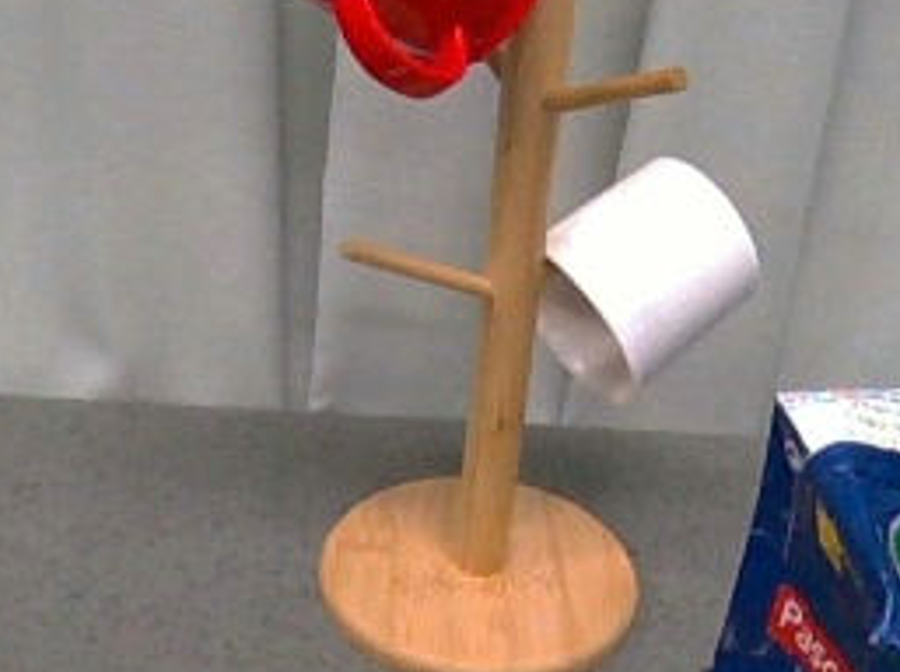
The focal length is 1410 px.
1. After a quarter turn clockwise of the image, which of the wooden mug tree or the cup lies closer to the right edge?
the cup
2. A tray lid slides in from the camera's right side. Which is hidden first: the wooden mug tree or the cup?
the cup
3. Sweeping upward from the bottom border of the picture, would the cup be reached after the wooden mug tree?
yes
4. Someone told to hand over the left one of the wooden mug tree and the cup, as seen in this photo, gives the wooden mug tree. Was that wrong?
no
